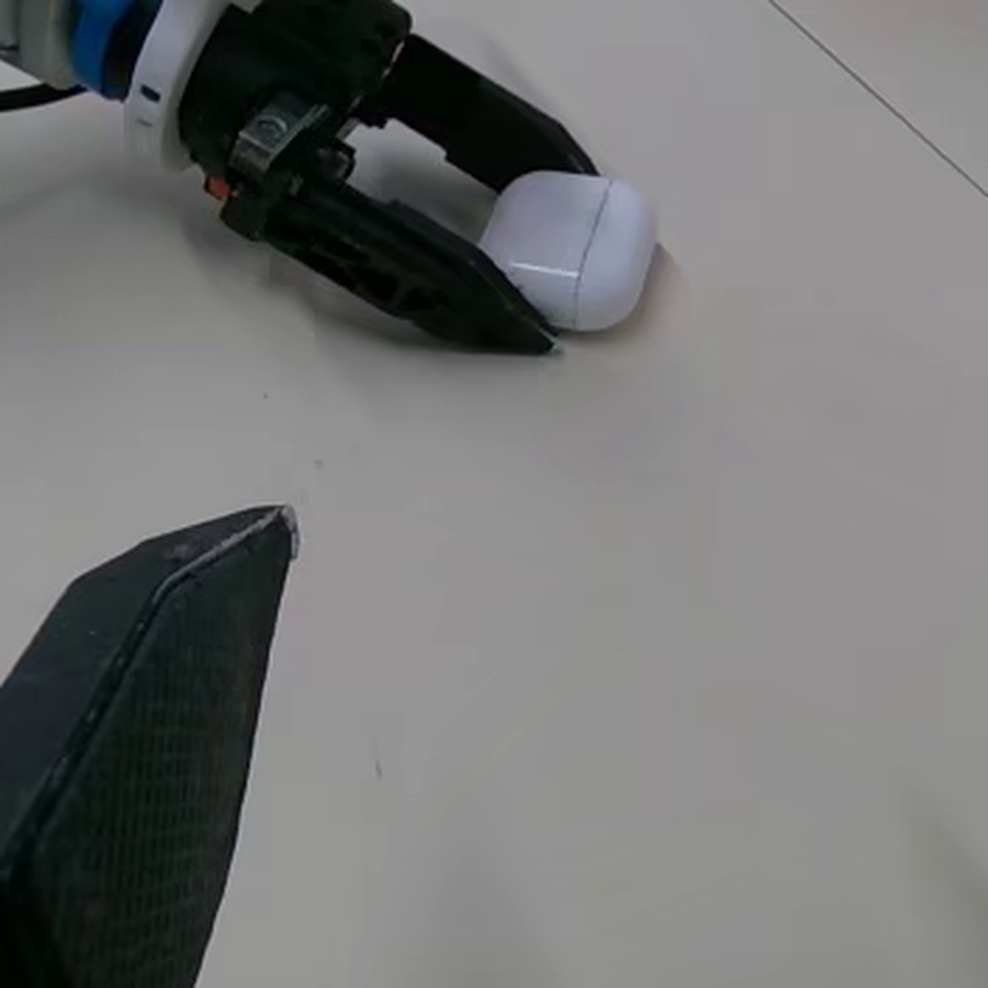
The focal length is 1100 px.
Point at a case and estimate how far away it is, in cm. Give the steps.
Position in the image: (579, 251)
Endpoints: (484, 233), (650, 266)
Size in the image = sqrt((650 - 484)^2 + (266 - 233)^2) = 169 px
Actual size ≈ 4.8 cm
Distance = focal length * actual size / size in the image = 1100 * 4.8 / 169 = 31.2 cm
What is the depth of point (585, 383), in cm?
29.4
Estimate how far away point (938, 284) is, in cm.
33.0
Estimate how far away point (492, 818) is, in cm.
21.3
